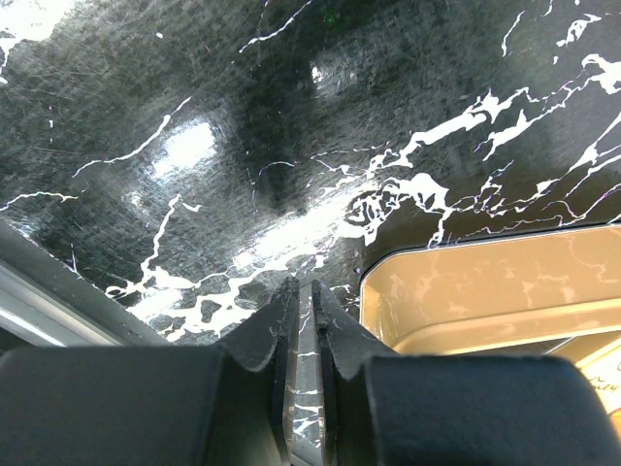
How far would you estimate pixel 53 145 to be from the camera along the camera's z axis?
13.0 cm

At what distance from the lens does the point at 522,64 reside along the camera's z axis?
134mm

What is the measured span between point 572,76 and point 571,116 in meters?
0.02

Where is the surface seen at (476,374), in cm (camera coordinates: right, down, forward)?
(1.5, 1.2, 3.3)

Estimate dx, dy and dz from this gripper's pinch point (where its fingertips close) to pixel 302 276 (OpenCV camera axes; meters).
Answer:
(-0.003, 0.000, 0.035)

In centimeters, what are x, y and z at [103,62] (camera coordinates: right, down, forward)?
(-6.5, -5.4, 11.7)

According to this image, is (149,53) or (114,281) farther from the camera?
(114,281)

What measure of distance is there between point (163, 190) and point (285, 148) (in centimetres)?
5.1

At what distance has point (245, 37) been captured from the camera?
0.12m

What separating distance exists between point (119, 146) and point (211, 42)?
49 mm

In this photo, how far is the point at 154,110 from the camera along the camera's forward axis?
0.419 ft

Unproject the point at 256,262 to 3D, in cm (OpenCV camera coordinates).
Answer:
(-2.6, 1.2, 17.5)

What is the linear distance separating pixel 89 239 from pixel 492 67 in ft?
0.56

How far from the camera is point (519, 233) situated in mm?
185

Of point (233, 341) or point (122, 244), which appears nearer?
point (233, 341)

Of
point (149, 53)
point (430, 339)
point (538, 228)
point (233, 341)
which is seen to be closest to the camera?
point (233, 341)

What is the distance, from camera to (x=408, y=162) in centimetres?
15.3

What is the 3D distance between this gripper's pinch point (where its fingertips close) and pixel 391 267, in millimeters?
48

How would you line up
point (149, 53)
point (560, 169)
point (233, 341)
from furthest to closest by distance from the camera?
point (560, 169), point (149, 53), point (233, 341)

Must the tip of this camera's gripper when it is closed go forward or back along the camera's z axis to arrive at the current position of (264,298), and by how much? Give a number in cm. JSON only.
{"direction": "forward", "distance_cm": 4.1}

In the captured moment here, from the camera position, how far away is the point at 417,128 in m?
0.14

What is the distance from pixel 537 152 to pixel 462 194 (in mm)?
34

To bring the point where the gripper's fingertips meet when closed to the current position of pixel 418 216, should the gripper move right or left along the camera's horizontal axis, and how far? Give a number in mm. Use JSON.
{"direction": "right", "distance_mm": 50}

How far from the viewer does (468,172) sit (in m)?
0.16

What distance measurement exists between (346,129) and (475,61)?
5.0 centimetres

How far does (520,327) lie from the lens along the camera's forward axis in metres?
0.14

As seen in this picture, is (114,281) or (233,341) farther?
(114,281)
